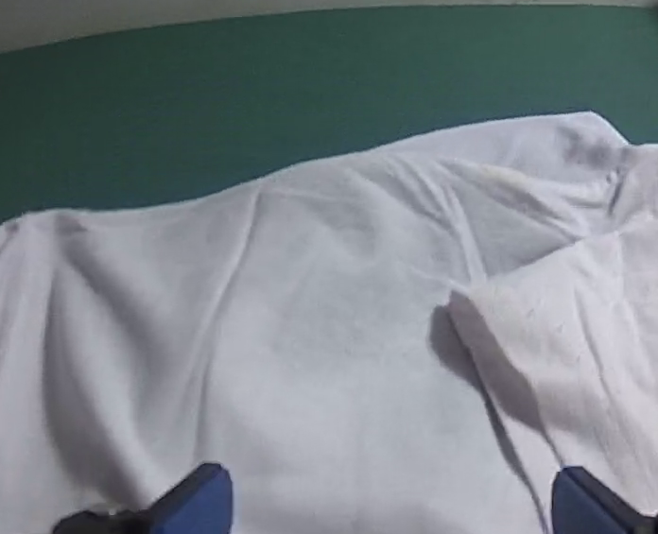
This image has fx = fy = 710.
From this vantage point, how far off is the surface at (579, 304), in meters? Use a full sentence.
The surface at (579, 304) has a depth from the camera of 0.221 m.
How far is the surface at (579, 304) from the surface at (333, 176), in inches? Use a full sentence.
The direct distance between the surface at (579, 304) and the surface at (333, 176) works out to 3.9 in.
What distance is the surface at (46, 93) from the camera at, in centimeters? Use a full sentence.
The surface at (46, 93) sits 39.0 cm from the camera.
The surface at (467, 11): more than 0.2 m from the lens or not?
Yes
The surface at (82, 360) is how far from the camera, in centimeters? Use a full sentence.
The distance from the camera to the surface at (82, 360) is 22.4 cm.
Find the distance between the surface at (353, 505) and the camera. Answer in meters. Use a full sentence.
The distance from the camera to the surface at (353, 505) is 0.180 m.
